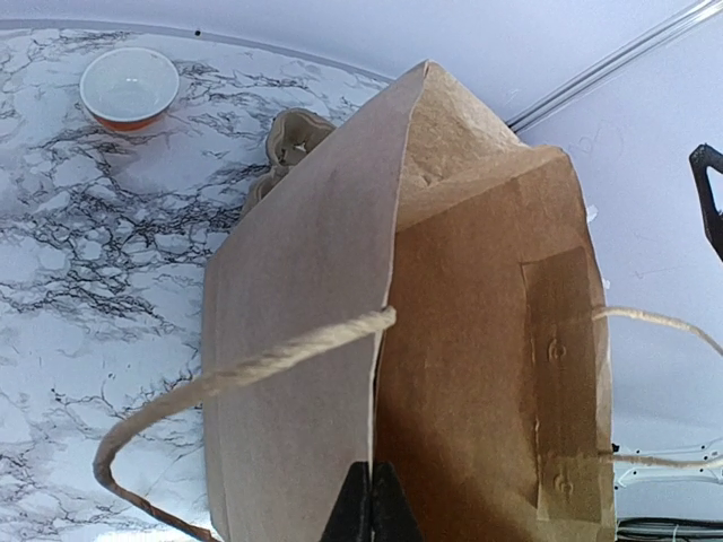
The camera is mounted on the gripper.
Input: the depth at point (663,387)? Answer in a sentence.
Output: In this image, the depth of point (663,387) is roughly 58.9cm.
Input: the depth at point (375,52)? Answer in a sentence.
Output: In this image, the depth of point (375,52) is roughly 61.0cm.
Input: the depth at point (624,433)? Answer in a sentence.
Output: In this image, the depth of point (624,433) is roughly 65.0cm.
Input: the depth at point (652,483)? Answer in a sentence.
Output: In this image, the depth of point (652,483) is roughly 57.4cm.
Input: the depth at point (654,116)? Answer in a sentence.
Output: In this image, the depth of point (654,116) is roughly 59.1cm.
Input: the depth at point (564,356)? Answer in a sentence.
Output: In this image, the depth of point (564,356) is roughly 18.3cm.
